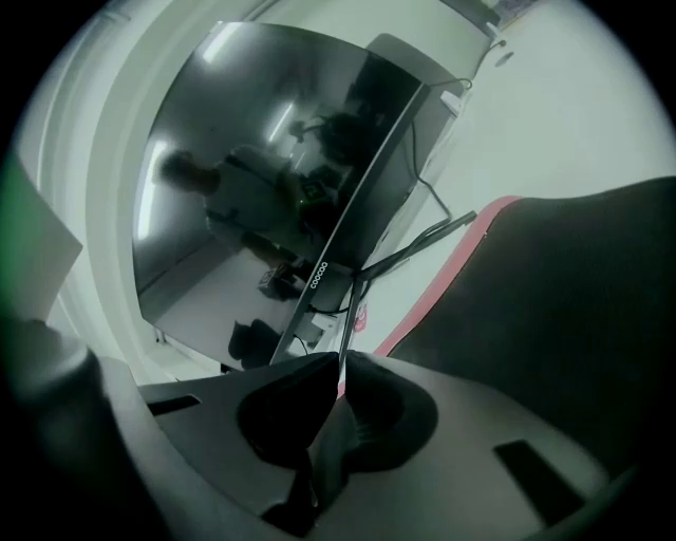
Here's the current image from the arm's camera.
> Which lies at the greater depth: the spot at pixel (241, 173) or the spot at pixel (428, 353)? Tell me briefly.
Farther: the spot at pixel (241, 173)
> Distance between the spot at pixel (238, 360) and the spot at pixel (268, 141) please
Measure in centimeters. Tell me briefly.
39.8 cm or so.
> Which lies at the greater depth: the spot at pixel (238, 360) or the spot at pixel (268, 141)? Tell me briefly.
The spot at pixel (238, 360), by depth.
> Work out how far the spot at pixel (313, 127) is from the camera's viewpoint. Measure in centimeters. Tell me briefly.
Estimated at 14.6 cm.
